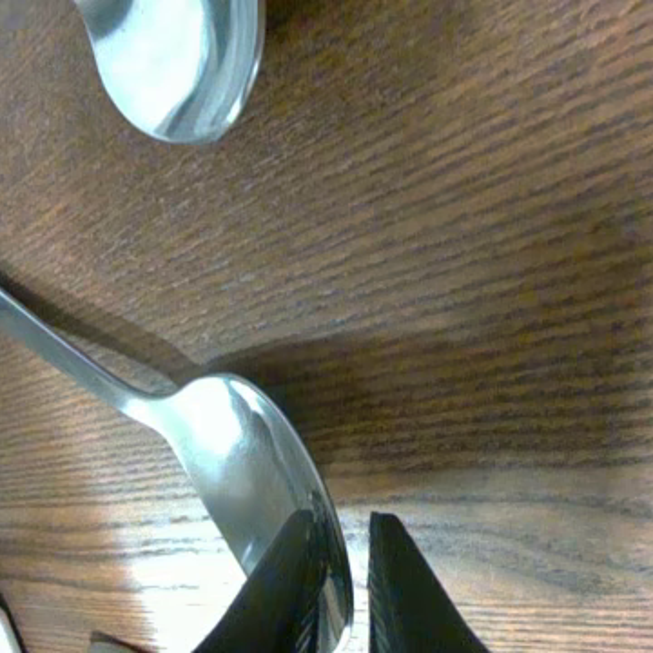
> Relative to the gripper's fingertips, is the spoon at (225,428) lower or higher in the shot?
Higher
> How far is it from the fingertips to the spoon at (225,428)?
Roughly 0.043 metres
